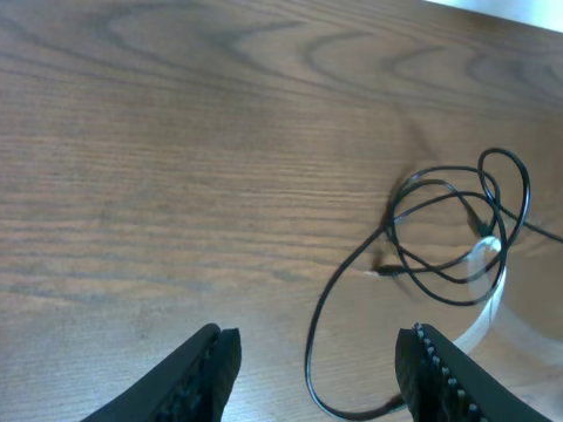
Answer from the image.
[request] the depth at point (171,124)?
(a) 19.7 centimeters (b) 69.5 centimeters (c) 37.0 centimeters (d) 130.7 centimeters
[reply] (c)
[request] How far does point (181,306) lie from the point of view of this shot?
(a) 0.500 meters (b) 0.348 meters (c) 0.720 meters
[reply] (b)
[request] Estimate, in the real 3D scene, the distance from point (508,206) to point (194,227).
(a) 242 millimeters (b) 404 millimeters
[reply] (b)
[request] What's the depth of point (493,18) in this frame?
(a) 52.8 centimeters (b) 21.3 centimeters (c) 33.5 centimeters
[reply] (a)
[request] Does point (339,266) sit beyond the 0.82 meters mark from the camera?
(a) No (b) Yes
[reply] (a)
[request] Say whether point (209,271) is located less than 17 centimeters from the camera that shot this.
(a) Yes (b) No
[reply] (b)
